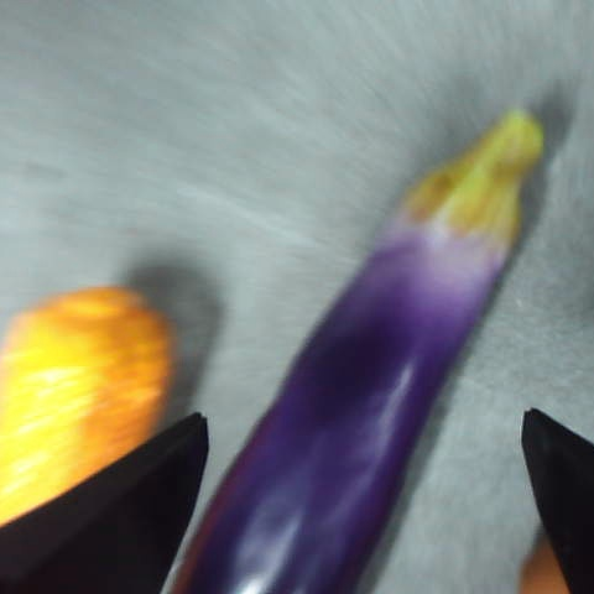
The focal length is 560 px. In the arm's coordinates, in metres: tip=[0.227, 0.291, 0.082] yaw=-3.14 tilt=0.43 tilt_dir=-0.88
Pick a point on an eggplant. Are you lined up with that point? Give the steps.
Eggplant: pixel (355, 421)
Spot straight below the gripper: (379, 419)
Error right in the picture ≈ -0.006 m
Error up in the picture ≈ 0.000 m
Picture right, in the arm's axes = (cos(yaw), sin(yaw)) = (cos(-3.14), sin(-3.14)) = (-1.000, -0.002)
Picture up, in the arm's axes = (-sin(yaw), cos(yaw)) = (0.002, -1.000)
Move = error right × picture right + error up × picture up = -0.006 × (-1.000, -0.002) + 0.000 × (0.002, -1.000) = (0.006, 0.000) m
New position = tip + move = (0.227, 0.291) + (0.006, 0.000) = (0.233, 0.291) m
Length of the move = √(0.006² + 0.000²) = 0.006 m
Lined up (within 0.02 m)? 0.006 < 0.02, so yes
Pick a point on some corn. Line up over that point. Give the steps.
Corn: pixel (60, 384)
Spot straight below the gripper: (379, 419)
Error right in the picture ≈ -0.093 m
Error up in the picture ≈ 0.002 m
Picture right, in the arm's axes = (cos(yaw), sin(yaw)) = (cos(-3.14), sin(-3.14)) = (-1.000, -0.002)
Picture up, in the arm's axes = (-sin(yaw), cos(yaw)) = (0.002, -1.000)
Move = error right × picture right + error up × picture up = -0.093 × (-1.000, -0.002) + 0.002 × (0.002, -1.000) = (0.093, -0.002) m
New position = tip + move = (0.227, 0.291) + (0.093, -0.002) = (0.320, 0.289) m
Length of the move = √(0.093² + (-0.002)²) = 0.093 m
Lined up before moving (within 0.02 m)? 0.093 ≥ 0.02, so no
